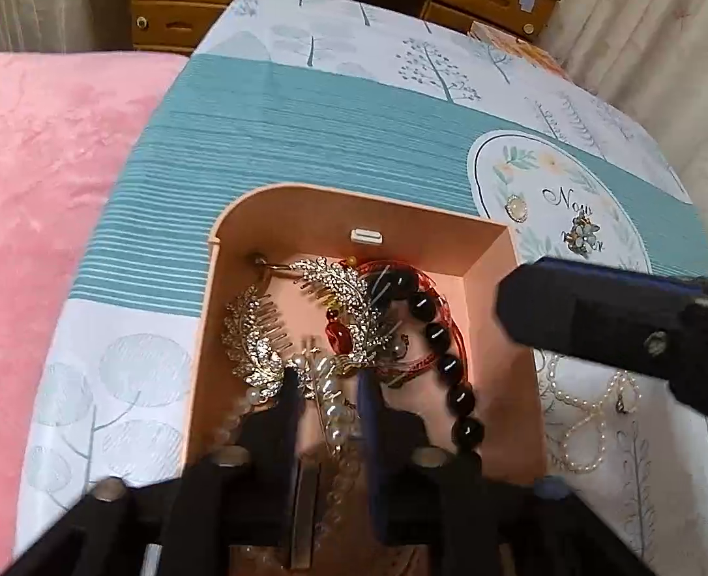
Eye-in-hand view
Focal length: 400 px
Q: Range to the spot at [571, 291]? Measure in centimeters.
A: Around 7.6 cm.
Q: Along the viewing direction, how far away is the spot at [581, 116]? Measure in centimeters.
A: Maybe 42.4 cm.
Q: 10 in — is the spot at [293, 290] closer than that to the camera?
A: Yes
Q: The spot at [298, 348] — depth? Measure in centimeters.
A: Its depth is about 17.4 cm.
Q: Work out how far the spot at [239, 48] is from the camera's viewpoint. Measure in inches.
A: The camera is 11.5 in from the spot at [239, 48].
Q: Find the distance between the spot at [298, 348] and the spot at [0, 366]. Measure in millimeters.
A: It comes to 267 mm.
